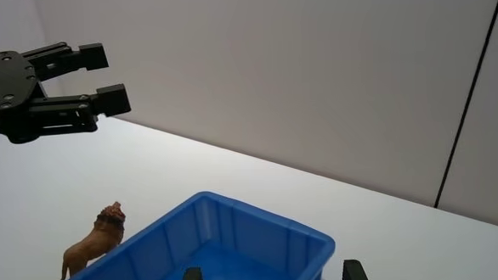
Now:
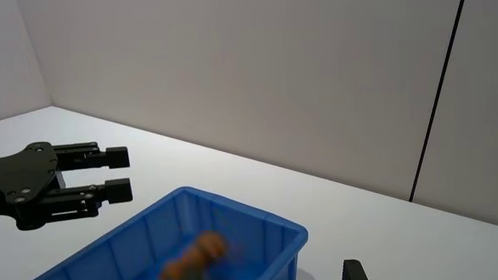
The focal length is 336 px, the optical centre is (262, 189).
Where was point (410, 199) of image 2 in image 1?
[436, 206]
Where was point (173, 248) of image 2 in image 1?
[193, 255]
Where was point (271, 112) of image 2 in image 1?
[291, 114]
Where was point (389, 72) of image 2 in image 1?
[418, 73]
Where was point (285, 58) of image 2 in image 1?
[307, 59]
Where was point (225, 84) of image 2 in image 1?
[244, 86]
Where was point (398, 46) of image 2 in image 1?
[428, 45]
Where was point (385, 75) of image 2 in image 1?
[413, 76]
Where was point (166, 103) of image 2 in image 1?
[184, 106]
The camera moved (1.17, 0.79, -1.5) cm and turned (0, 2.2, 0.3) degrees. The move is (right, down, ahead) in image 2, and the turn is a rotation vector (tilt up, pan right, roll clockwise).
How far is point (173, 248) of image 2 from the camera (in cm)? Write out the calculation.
Same point in image 1: (193, 255)
Lens distortion: small
Corrected for the turn = (193, 255) rotated by (0, -2.2, -0.3) degrees = (180, 256)
Shift in y = 256 − 248 = 8 px, too small to triangulate
Depth ≈ 42.2 cm
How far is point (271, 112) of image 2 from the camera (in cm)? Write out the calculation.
Same point in image 1: (291, 114)
Lens distortion: small
Corrected for the turn = (291, 114) rotated by (0, -2.2, -0.3) degrees = (278, 114)
Shift in x = 278 − 271 = 7 px, too small to triangulate
Depth ≈ 58.0 cm
